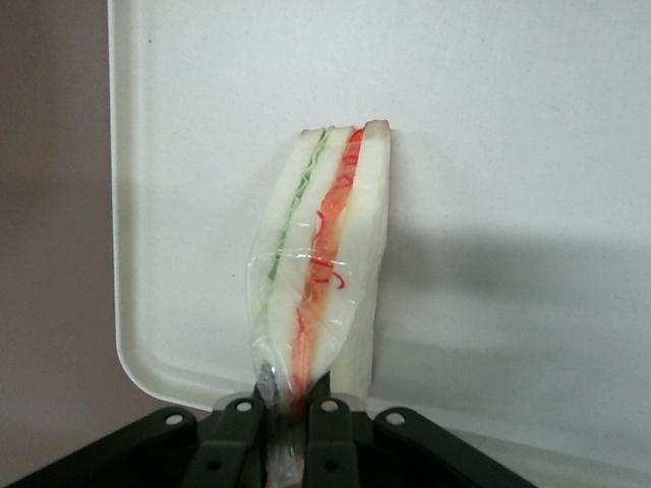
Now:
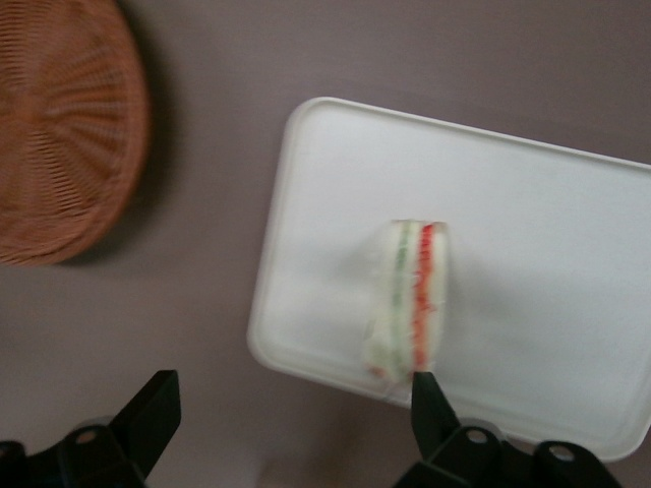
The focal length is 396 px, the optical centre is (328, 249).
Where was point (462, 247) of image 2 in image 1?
[428, 167]
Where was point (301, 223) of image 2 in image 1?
[160, 163]
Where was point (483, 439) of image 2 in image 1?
on the gripper
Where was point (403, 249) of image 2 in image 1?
[306, 175]
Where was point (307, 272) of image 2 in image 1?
[185, 245]
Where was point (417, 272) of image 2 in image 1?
[321, 211]
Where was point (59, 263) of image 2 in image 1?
out of view
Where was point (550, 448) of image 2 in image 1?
on the gripper
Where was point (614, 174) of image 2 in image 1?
out of view
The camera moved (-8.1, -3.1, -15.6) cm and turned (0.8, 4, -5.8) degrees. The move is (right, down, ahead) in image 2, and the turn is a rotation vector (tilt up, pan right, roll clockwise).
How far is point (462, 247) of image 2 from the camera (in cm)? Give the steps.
Match in image 1: (428, 167)
Lens distortion: small
Corrected for the turn = (428, 167) rotated by (-0.8, -4, 5.8) degrees = (406, 183)
Disparity in y = 183 - 247 = -64 px
Pixels from centre = 183 - 249 = -66 px
Depth = (focal length × move down - pixels from centre × move ahead) / disparity = (396 × (-3.1) - (-66) × (-15.6)) / (-64) = (-1227.6 - 1029.6) / (-64) = -2257.2 / (-64) = 35.3 cm
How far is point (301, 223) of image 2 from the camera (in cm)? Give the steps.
Match in image 1: (160, 163)
Lens distortion: small
Corrected for the turn = (160, 163) rotated by (-0.8, -4, 5.8) degrees = (137, 148)
Disparity in x = 137 - 301 = -164 px
Pixels from centre = 137 - 328 = -191 px
Depth = (focal length × move right - pixels from centre × move ahead) / disparity = (396 × (-8.1) - (-191) × (-15.6)) / (-164) = (-3207.6 - 2979.6) / (-164) = -6187.2 / (-164) = 37.7 cm
